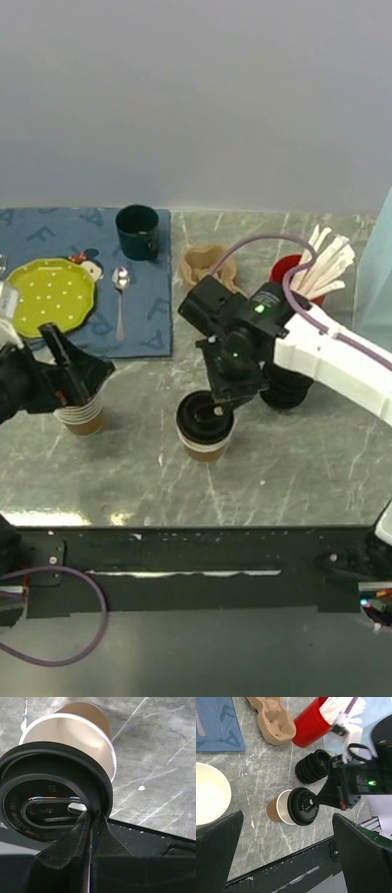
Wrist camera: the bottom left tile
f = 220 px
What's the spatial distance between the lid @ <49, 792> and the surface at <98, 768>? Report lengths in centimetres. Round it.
The distance is about 3 centimetres.
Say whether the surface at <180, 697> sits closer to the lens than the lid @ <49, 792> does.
nope
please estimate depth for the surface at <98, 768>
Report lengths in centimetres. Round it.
Roughly 14 centimetres from the viewpoint.
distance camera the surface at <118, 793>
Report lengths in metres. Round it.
It's roughly 0.32 metres from the lens.
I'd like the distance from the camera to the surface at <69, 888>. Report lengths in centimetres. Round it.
Roughly 5 centimetres from the viewpoint.
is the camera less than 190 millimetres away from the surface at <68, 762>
yep
